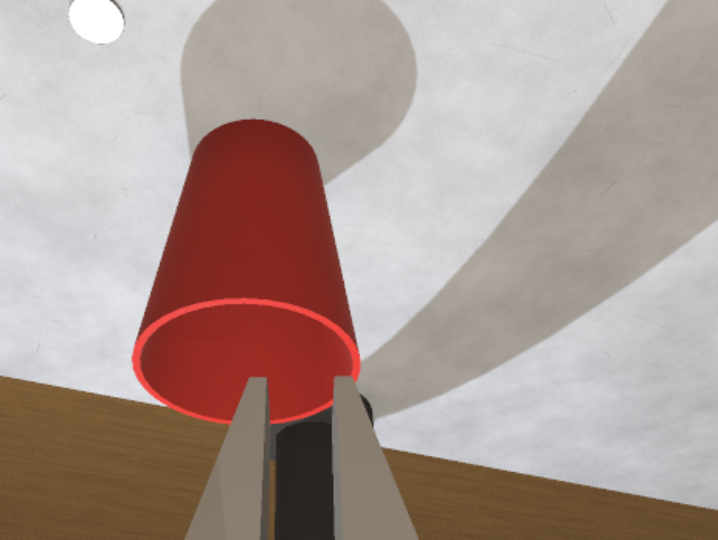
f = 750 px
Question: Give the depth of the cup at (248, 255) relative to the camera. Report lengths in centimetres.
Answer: I'd estimate 27.1 centimetres.

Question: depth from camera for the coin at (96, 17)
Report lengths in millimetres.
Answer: About 294 millimetres from the camera.

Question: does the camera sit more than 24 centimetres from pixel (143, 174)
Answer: yes

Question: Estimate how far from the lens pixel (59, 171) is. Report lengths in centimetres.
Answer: I'd estimate 35.4 centimetres.

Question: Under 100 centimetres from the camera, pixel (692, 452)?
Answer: yes

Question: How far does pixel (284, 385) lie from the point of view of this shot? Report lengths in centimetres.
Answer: Pixel (284, 385) sits about 32.6 centimetres away.

